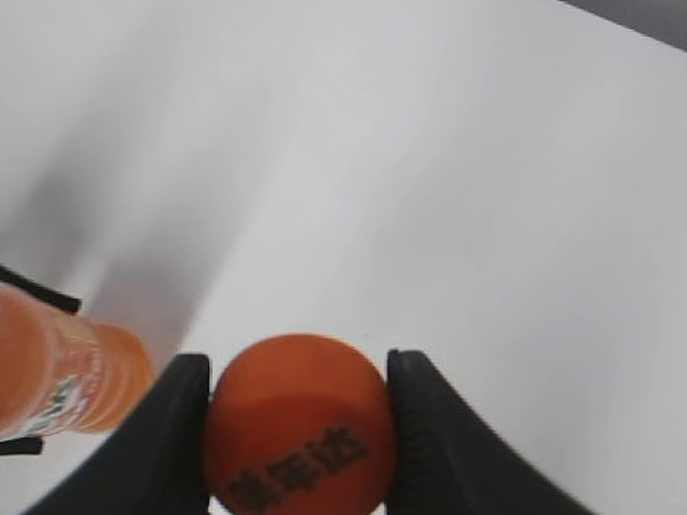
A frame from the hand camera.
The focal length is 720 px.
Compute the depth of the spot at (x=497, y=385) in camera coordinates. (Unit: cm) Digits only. 44
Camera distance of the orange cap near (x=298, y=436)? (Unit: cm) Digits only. 10
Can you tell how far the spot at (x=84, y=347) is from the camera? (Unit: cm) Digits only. 33
